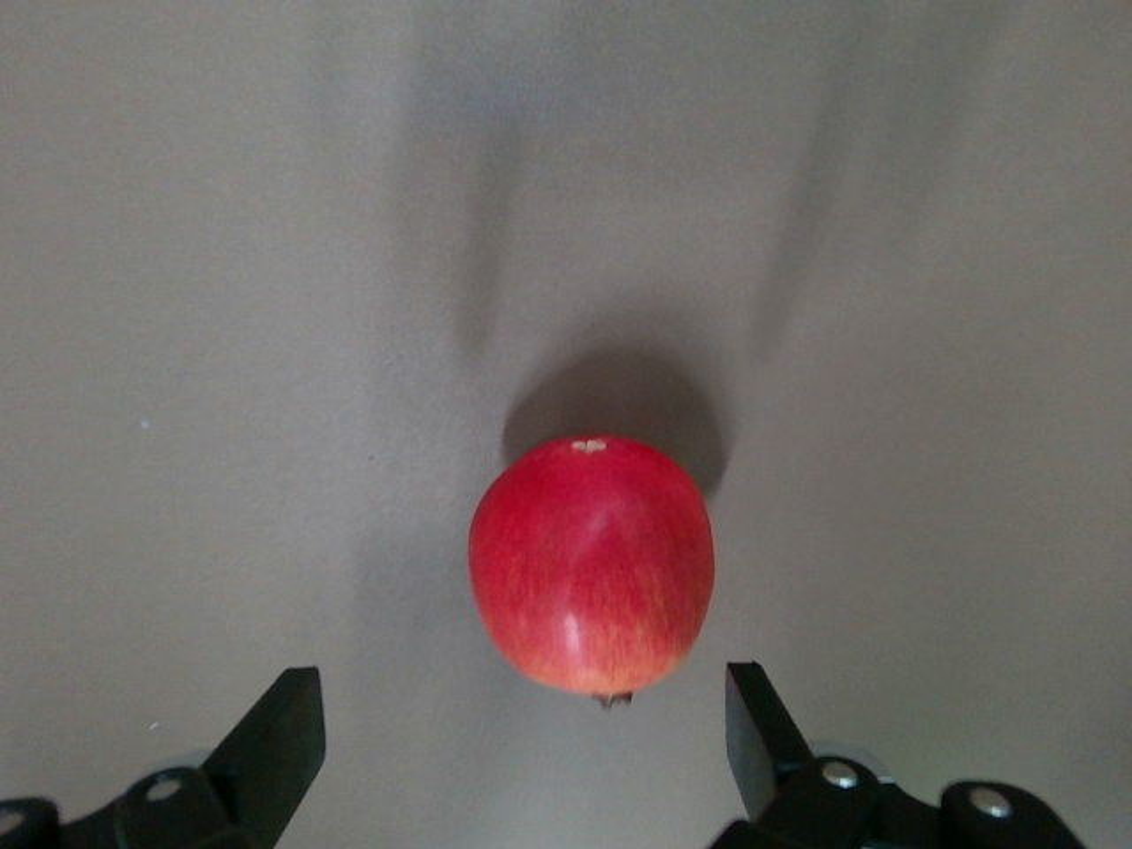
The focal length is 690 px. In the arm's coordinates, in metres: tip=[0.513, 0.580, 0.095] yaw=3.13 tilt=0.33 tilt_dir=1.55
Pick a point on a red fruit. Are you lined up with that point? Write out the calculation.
Red fruit: at (591, 531)
Where the gripper would land: (529, 616)
Gap right in the image ≈ 0.017 m
Gap up in the image ≈ 0.022 m
Image right, in the arm's axes = (cos(yaw), sin(yaw)) = (cos(3.13), sin(3.13)) = (-1.000, 0.012)
Image up, in the arm's axes = (-sin(yaw), cos(yaw)) = (-0.012, -1.000)
Move = gap right × image right + gap up × image up = 0.017 × (-1.000, 0.012) + 0.022 × (-0.012, -1.000) = (-0.017, -0.022) m
Target = tip + move = (0.513, 0.580) + (-0.017, -0.022) = (0.496, 0.558) m
Distance to move = √((-0.017)² + (-0.022)²) = 0.028 m
Lined up (within 0.02 m)? 0.028 ≥ 0.02, so no
